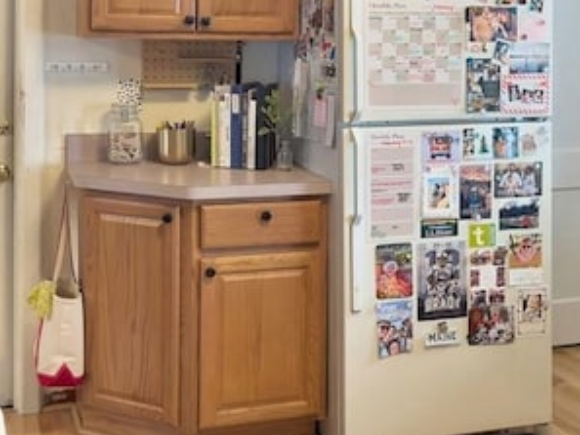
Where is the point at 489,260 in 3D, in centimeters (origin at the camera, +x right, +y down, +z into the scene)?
(66, 14, 375)

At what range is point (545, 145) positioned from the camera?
148 inches

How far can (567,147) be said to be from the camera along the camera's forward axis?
4819 millimetres

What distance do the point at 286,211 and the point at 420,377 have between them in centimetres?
70

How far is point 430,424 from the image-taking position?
148 inches

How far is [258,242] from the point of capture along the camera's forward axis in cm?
369

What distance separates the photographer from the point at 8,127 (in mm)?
4185

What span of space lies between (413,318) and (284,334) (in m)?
0.42

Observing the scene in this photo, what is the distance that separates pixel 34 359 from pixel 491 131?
70.6 inches

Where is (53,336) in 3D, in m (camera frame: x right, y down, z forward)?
(-0.77, 0.39, 3.87)

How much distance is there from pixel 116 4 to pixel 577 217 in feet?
7.23

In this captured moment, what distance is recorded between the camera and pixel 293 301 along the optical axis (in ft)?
12.3

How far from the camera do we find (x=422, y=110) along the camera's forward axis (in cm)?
362

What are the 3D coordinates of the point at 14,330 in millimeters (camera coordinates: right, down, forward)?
(-980, 406, 4225)

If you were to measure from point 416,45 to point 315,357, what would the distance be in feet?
3.51

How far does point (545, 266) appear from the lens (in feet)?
12.5

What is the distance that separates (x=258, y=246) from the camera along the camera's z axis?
370cm

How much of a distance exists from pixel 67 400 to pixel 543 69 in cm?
207
